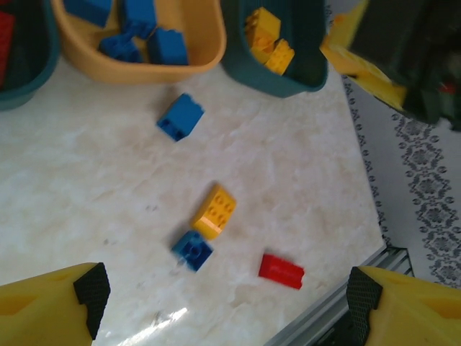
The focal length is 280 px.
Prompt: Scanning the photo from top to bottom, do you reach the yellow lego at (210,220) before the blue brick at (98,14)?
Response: no

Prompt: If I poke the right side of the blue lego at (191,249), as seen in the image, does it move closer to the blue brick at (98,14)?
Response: yes

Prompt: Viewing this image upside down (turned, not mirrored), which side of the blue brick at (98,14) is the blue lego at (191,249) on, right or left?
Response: left

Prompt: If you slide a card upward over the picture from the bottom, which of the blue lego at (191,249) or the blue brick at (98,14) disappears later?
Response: the blue brick

